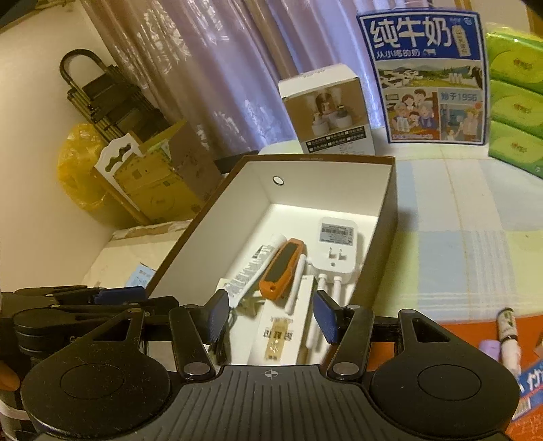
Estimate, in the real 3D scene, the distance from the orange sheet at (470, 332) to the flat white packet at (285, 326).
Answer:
That's roughly 229 millimeters.
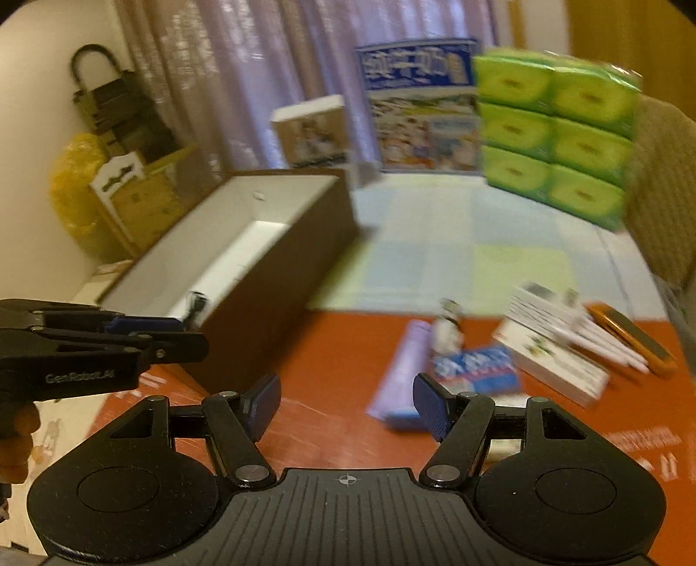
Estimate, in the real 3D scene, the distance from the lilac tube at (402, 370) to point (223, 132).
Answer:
That's roughly 1770 millimeters.
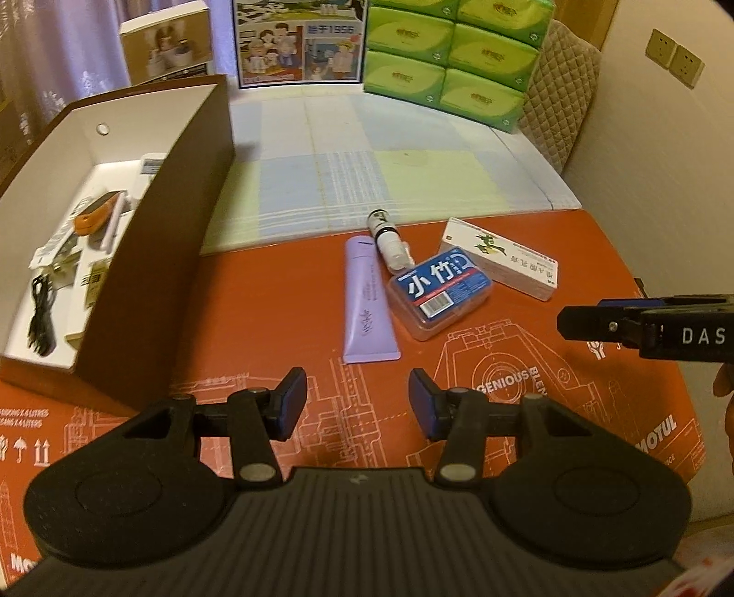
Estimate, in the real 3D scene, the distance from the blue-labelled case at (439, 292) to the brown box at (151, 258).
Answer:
That's roughly 225 millimeters.
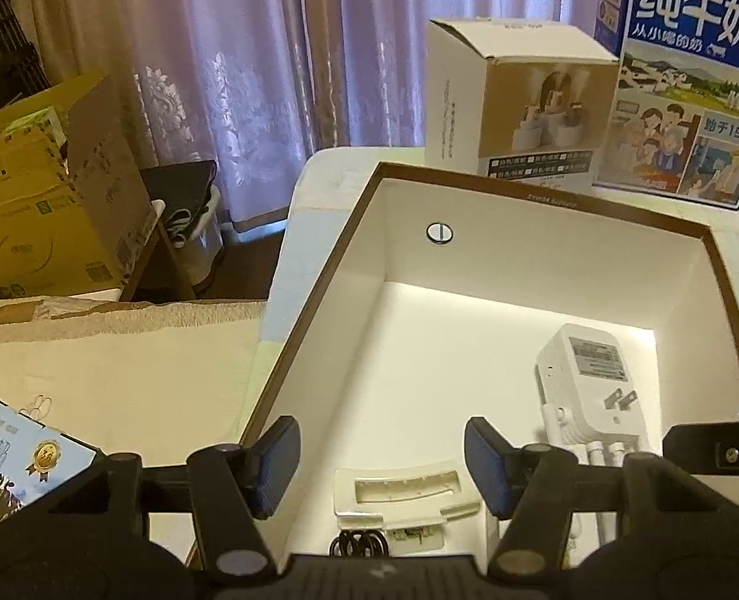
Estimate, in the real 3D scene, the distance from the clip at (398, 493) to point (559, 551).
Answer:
That's roughly 213 millimeters.
